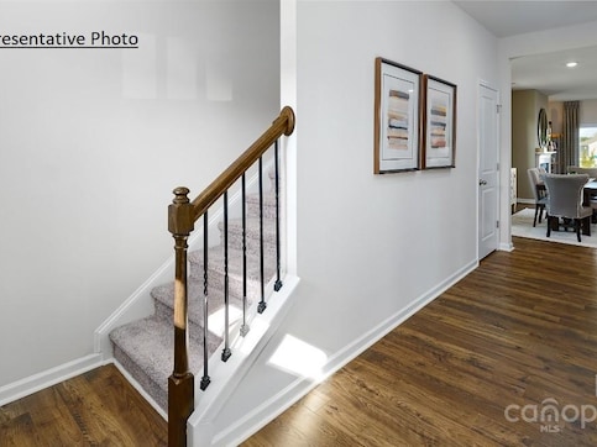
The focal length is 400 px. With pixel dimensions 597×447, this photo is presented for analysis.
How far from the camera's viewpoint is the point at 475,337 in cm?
266

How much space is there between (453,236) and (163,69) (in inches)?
111

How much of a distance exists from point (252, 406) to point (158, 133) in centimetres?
178

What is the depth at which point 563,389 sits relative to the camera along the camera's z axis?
2032 mm

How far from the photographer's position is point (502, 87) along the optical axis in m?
4.76

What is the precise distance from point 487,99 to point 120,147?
388cm

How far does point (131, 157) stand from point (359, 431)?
203 cm

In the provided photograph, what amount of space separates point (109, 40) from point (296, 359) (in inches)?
83.1

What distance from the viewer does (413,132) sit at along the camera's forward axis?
9.59 feet

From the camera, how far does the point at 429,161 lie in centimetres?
318

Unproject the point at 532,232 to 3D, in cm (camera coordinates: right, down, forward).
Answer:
(367, 14, 603)

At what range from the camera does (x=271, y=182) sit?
320 cm

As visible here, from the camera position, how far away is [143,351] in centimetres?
225

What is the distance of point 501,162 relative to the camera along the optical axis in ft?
16.3

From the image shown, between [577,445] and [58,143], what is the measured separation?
2929mm

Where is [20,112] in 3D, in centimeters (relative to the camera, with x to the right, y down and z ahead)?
(-141, -56, 215)

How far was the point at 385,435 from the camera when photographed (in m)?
1.78

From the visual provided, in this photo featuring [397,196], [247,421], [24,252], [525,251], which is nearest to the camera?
[247,421]

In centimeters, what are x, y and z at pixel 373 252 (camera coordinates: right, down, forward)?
(50, 19, 262)

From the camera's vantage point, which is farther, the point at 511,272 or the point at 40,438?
the point at 511,272

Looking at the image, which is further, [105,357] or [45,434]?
[105,357]

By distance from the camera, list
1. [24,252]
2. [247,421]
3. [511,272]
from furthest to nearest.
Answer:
[511,272] > [24,252] > [247,421]

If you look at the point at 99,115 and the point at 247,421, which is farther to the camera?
the point at 99,115
